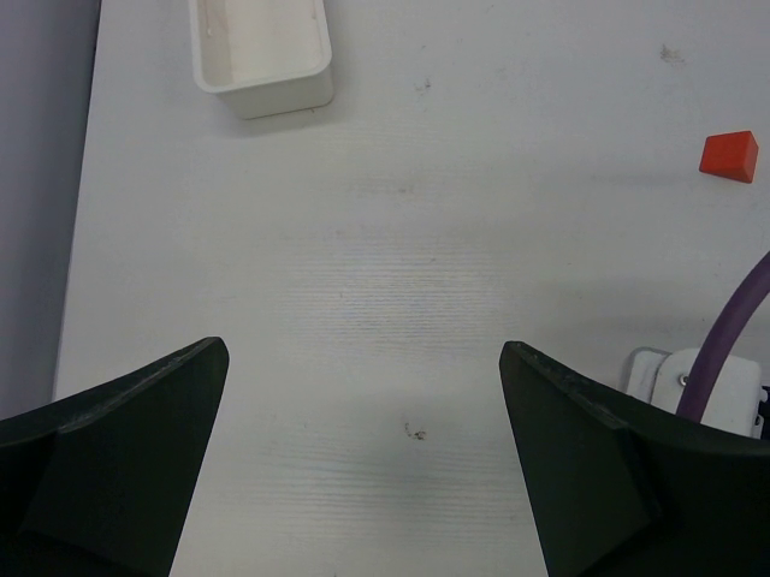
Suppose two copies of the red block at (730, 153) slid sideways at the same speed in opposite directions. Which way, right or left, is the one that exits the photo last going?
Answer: Left
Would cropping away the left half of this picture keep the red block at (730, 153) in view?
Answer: Yes
